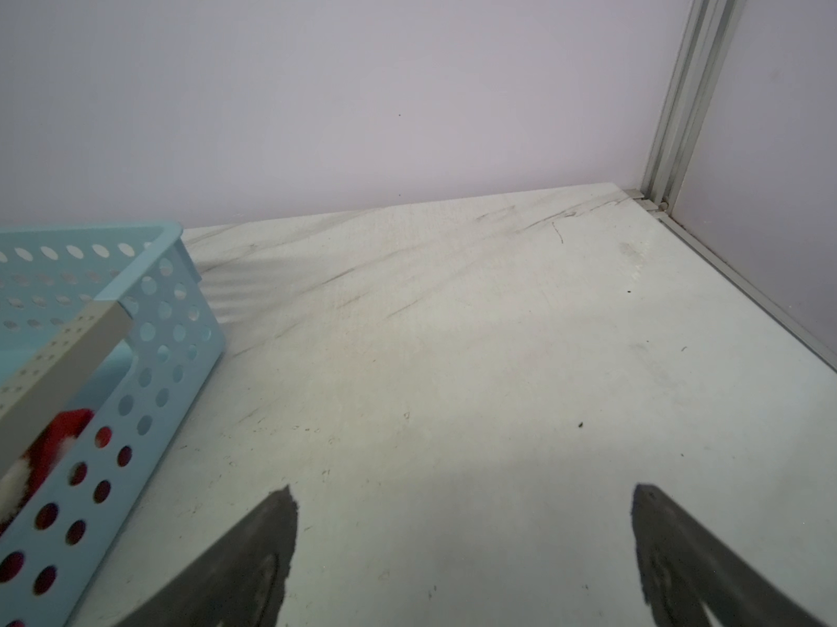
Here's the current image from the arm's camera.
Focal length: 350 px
Need to align with the blue basket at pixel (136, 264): what's my horizontal and vertical correction? In cm, please. -> left: 15.1 and up: 3.1
For this image, determine the depth of the blue basket. In cm, please. -> 16.3
